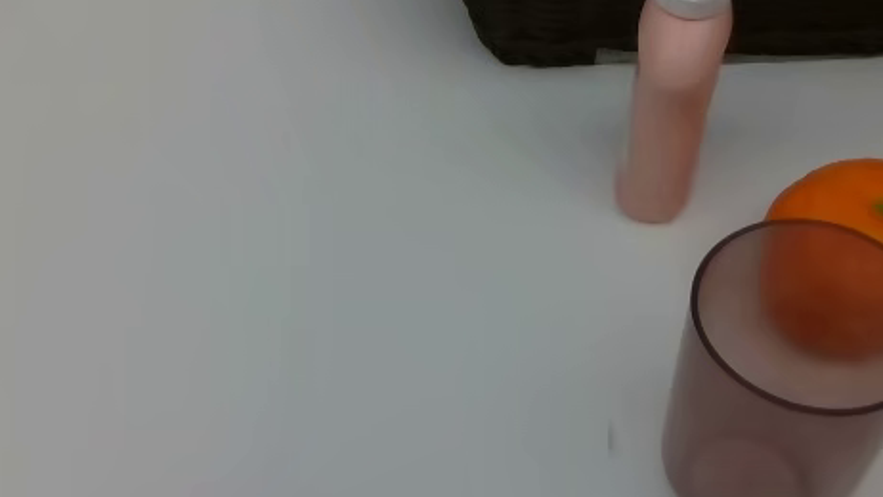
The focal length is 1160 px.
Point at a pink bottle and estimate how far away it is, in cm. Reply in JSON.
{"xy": [687, 14], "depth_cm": 41.2}
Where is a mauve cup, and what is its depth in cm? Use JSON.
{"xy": [780, 421], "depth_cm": 32.3}
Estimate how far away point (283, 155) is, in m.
0.508
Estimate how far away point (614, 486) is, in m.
0.415
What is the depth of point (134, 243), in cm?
47.9
